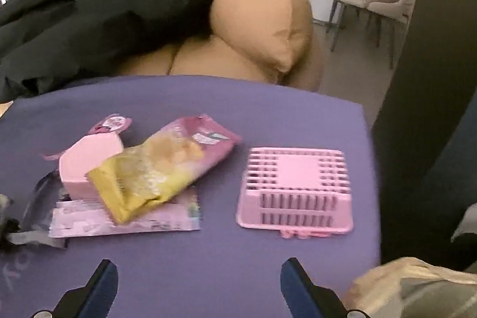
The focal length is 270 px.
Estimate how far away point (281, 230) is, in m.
0.18
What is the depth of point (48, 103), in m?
0.35
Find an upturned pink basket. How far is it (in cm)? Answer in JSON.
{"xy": [295, 189], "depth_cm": 16.5}
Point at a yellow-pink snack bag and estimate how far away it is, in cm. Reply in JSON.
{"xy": [164, 163], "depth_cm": 20.9}
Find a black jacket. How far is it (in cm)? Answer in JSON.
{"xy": [111, 9], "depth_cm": 36.9}
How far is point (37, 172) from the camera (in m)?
0.26
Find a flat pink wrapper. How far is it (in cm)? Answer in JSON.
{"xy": [132, 227], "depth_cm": 18.8}
